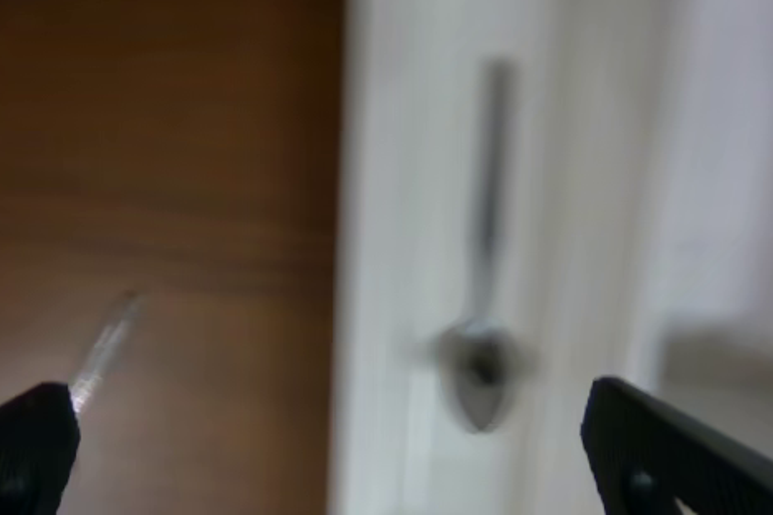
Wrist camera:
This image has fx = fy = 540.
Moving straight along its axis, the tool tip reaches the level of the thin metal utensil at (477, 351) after 10.6 centimetres.
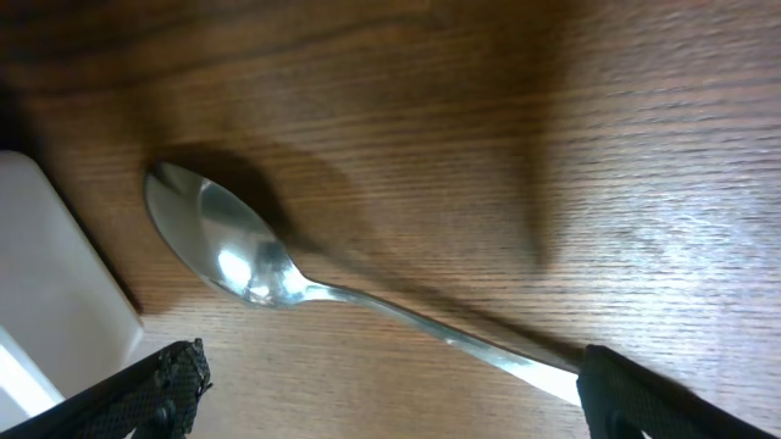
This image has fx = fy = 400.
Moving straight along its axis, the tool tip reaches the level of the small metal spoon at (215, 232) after 3.7 centimetres.
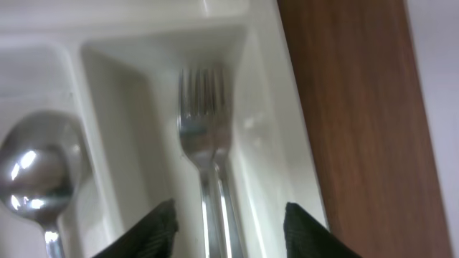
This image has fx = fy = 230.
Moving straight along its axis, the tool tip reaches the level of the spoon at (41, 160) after 5.3 centimetres.
